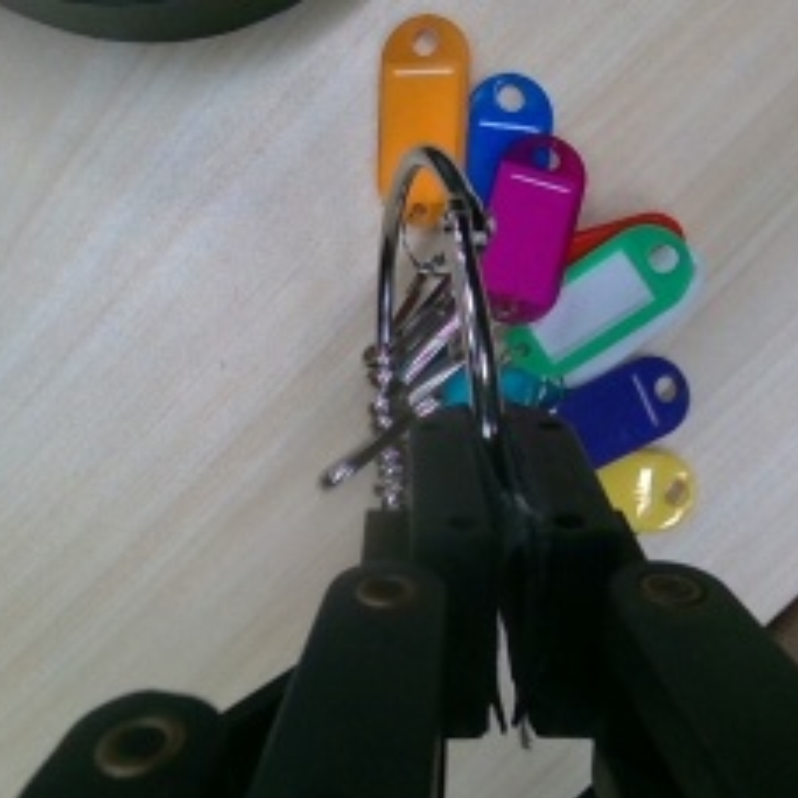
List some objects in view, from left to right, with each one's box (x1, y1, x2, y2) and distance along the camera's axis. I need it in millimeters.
silver metal key: [322, 396, 441, 486], 201 mm
colorful plastic key tag: [378, 14, 469, 224], 178 mm
colorful plastic key tag: [441, 368, 564, 410], 188 mm
colorful plastic key tag: [466, 74, 553, 203], 182 mm
colorful plastic key tag: [483, 136, 584, 322], 173 mm
colorful plastic key tag: [504, 224, 696, 385], 183 mm
colorful plastic key tag: [556, 357, 690, 469], 197 mm
colorful plastic key tag: [567, 210, 686, 262], 187 mm
colorful plastic key tag: [598, 448, 696, 532], 206 mm

